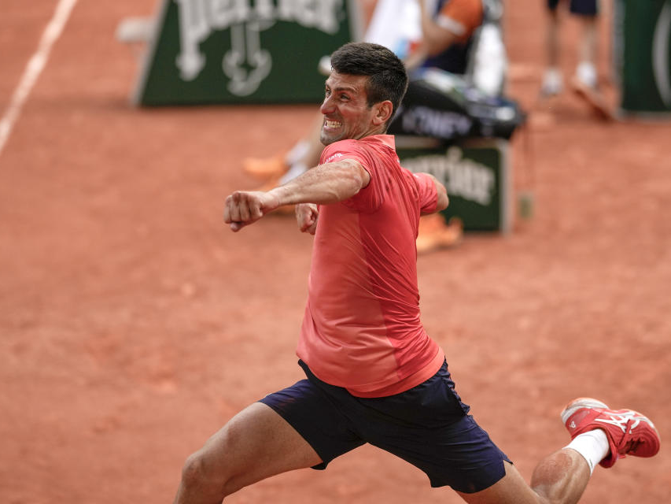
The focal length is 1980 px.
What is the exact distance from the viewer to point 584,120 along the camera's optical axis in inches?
979

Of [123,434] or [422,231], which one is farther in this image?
[422,231]

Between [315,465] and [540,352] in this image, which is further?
[540,352]

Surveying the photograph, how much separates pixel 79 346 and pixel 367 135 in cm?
721

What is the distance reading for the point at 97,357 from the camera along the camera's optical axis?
43.7ft

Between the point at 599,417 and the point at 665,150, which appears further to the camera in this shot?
the point at 665,150

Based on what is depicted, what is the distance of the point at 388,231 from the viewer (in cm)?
668

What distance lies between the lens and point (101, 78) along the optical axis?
28.1 m

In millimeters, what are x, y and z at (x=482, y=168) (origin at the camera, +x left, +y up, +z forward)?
(-1306, 737, 17567)

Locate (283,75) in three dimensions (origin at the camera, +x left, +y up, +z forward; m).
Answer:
(0.65, 2.21, 24.89)

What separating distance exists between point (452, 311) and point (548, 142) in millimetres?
8900

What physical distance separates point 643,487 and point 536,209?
8.94m

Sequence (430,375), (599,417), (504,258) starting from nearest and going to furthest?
1. (430,375)
2. (599,417)
3. (504,258)

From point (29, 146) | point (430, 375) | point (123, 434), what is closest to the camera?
point (430, 375)

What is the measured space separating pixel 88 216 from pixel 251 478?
1150 cm

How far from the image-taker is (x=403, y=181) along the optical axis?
681 cm

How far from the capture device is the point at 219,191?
1986cm

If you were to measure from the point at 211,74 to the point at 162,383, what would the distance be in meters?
12.6

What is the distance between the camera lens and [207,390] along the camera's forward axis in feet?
40.7

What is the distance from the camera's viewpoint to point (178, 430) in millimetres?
11466

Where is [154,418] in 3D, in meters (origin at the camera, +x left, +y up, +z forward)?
(1.07, -0.99, 11.72)

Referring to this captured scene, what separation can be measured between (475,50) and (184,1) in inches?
252

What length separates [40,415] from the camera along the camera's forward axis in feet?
38.6
